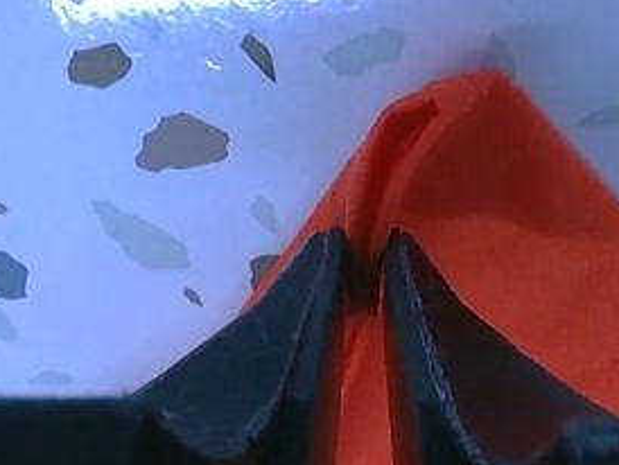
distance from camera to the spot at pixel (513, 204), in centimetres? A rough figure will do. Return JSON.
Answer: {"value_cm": 15}
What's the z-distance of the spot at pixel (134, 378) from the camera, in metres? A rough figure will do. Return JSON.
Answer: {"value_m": 0.22}
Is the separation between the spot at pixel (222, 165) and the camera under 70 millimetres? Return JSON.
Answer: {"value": false}
